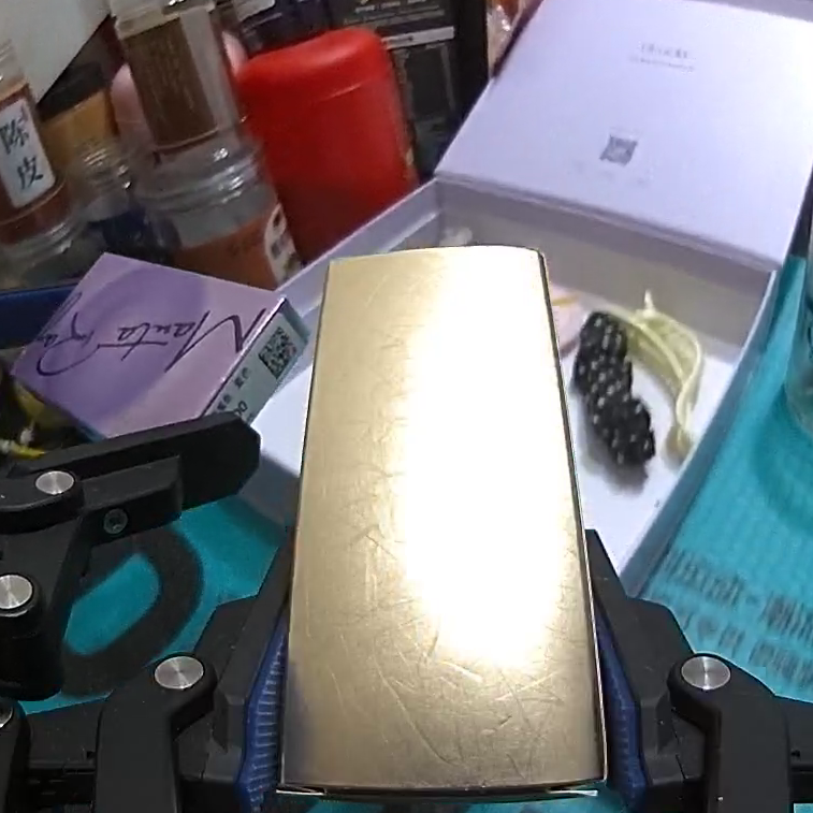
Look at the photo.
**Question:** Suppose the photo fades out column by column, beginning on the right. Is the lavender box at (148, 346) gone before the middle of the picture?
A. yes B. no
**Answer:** B

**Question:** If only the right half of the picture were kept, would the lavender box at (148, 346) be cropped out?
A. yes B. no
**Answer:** A

